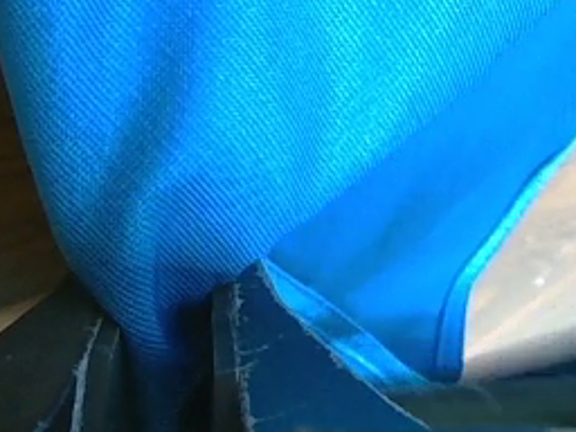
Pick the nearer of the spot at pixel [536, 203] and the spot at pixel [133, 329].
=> spot at pixel [133, 329]
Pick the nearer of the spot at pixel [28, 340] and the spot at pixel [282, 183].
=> spot at pixel [28, 340]
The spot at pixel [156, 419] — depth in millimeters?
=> 122
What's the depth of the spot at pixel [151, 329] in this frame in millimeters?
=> 114
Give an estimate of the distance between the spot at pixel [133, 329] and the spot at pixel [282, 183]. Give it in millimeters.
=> 27
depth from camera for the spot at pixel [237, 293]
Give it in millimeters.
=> 112
